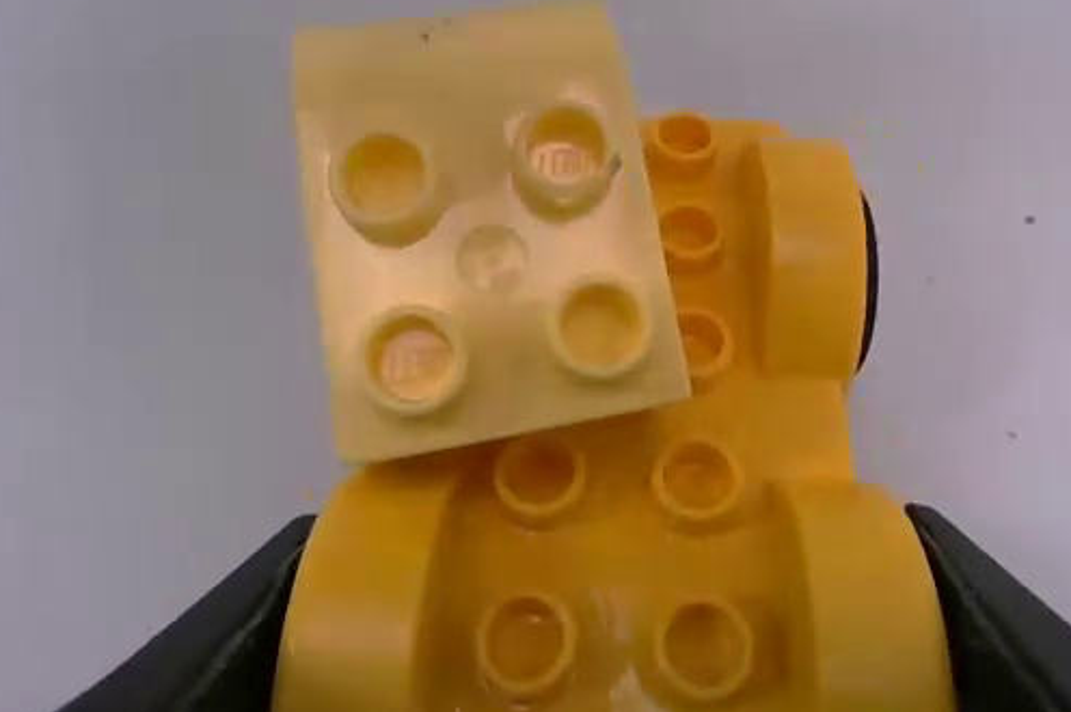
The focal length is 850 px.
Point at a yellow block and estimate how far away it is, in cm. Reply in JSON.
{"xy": [489, 268], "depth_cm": 8.0}
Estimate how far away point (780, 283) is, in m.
0.096
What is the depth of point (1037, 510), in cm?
10.6
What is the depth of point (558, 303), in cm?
7.8
